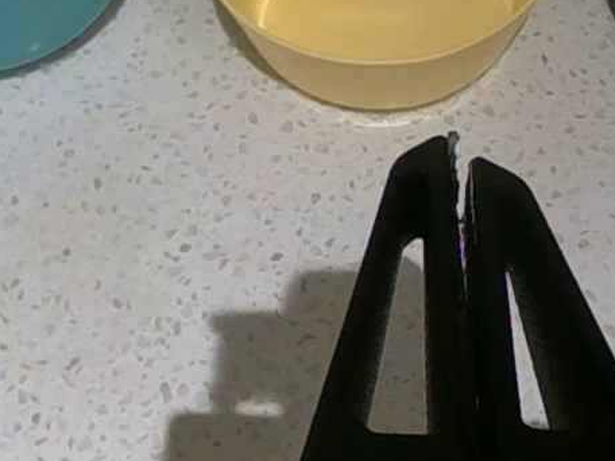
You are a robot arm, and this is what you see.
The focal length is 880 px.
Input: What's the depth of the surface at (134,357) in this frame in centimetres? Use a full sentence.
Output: The distance between the lens and the surface at (134,357) is 26.1 cm.
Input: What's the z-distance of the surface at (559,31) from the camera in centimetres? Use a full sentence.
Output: The surface at (559,31) appears at a camera distance of 29.5 cm.
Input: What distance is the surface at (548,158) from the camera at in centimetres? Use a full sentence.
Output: From the lens, the surface at (548,158) is about 27.6 cm away.
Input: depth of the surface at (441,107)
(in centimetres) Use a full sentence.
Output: The camera is separated from the surface at (441,107) by 29.0 cm.
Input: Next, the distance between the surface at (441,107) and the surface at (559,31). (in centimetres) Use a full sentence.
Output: Between the surface at (441,107) and the surface at (559,31), the distance is 5.1 cm.
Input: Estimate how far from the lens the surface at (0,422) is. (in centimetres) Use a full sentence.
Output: In this image, the depth of the surface at (0,422) is roughly 25.6 cm.
